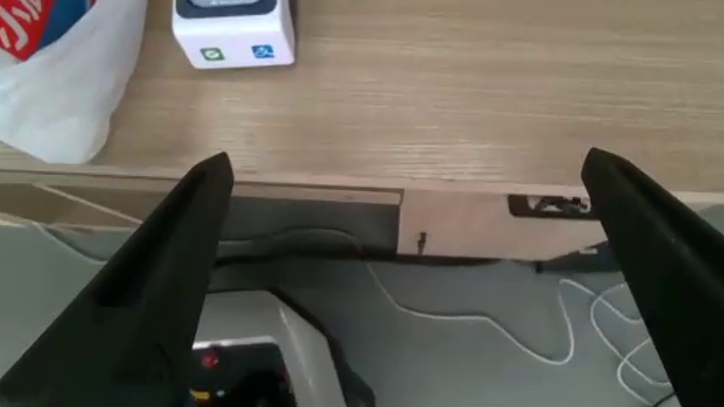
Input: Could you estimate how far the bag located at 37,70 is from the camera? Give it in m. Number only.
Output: 0.313
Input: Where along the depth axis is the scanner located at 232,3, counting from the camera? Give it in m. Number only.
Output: 0.366
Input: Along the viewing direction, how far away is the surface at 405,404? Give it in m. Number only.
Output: 1.055
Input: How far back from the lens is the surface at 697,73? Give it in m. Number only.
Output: 0.407
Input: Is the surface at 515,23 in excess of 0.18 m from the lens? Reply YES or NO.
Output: YES
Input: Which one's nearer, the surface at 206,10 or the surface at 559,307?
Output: surface at 206,10
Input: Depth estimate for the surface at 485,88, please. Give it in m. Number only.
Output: 0.404
